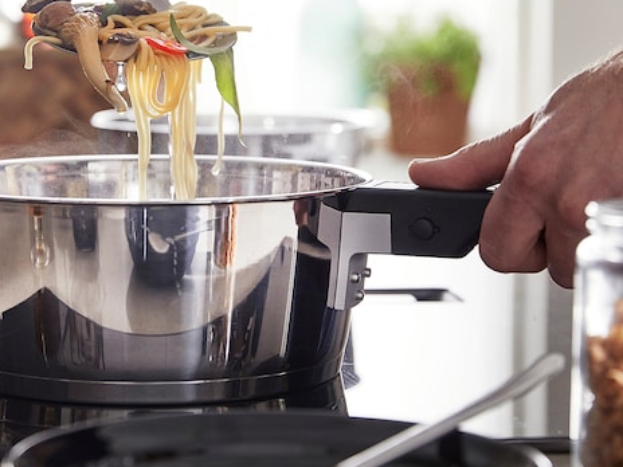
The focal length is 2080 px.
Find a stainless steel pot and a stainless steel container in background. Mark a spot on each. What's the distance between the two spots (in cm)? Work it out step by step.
Stainless steel pot: at (163, 273), depth ≈ 89.5 cm
Stainless steel container in background: at (255, 136), depth ≈ 140.5 cm
Difference in the image plane ≈ 7.5 cm
Depth difference = 140.5 - 89.5 = 51.0 cm
Total distance = sqrt(difference in the image plane^2 + depth difference^2) = sqrt(7.5^2 + 51.0^2) = 51.5 cm
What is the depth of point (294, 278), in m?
0.92
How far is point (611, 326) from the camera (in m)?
0.73
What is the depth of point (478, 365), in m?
0.99
